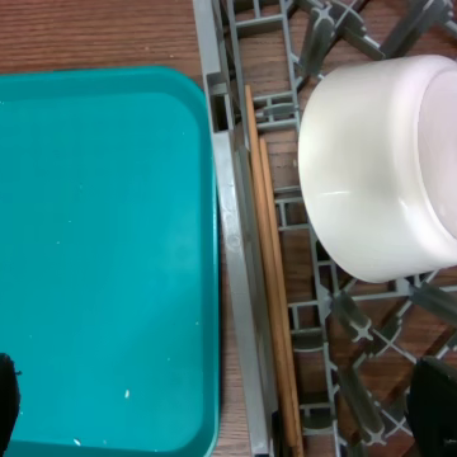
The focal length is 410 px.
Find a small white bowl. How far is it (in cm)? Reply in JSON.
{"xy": [400, 158], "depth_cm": 16.8}
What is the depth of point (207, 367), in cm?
30.5
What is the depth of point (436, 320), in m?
0.280
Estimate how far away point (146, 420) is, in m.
0.315
